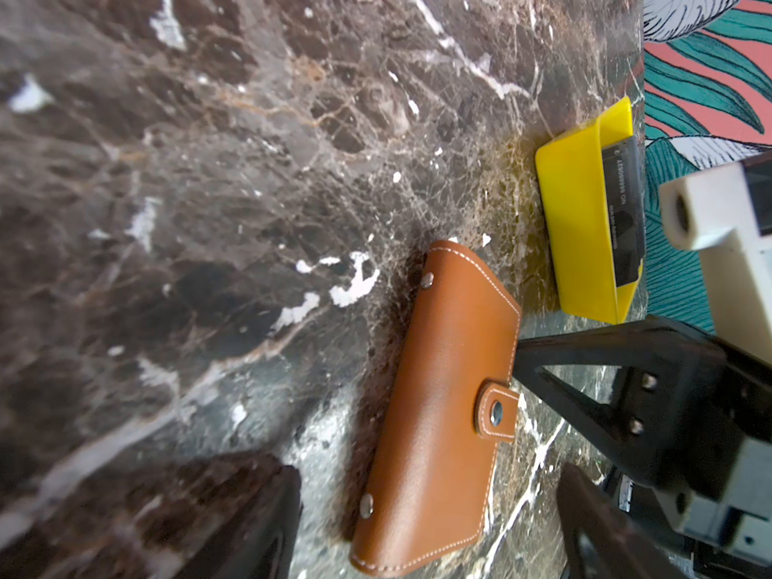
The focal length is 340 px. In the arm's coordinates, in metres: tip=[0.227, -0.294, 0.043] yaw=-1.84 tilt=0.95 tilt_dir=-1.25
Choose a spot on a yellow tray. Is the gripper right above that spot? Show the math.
Yellow tray: at (573, 207)
Going straight down, the gripper lands at: (352, 450)
Gap right in the picture: about 0.147 m
Gap up in the picture: about 0.100 m
Picture right, in the arm's axes = (cos(yaw), sin(yaw)) = (cos(-1.84), sin(-1.84)) = (-0.266, -0.964)
Picture up, in the arm's axes = (-sin(yaw), cos(yaw)) = (0.964, -0.266)
Move = gap right * picture right + gap up * picture up = 0.147 * (-0.266, -0.964) + 0.100 * (0.964, -0.266) = (0.057, -0.168) m
Target = tip + move = (0.227, -0.294) + (0.057, -0.168) = (0.284, -0.462) m
Length of the move = sqrt(0.057^2 + (-0.168)^2) = 0.177 m
Lined up (within 0.02 m)? 0.177 >= 0.02, so no
